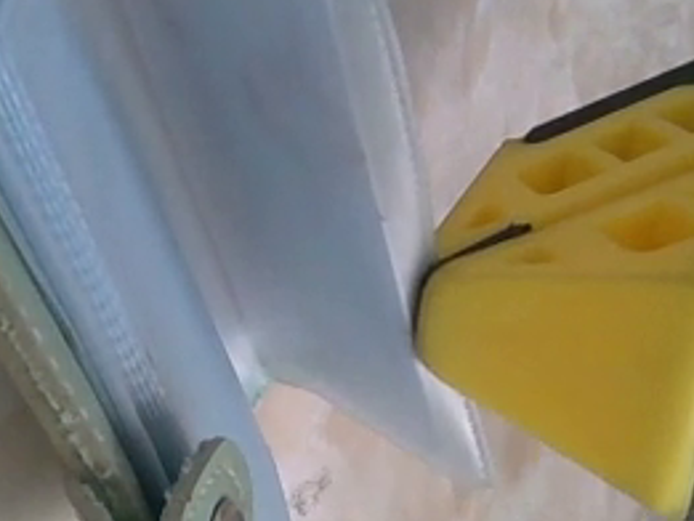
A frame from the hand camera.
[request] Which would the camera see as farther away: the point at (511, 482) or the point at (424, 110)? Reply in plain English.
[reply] I think the point at (511, 482).
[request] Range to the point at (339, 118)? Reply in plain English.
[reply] About 13.5 cm.
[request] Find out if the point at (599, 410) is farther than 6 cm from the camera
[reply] yes
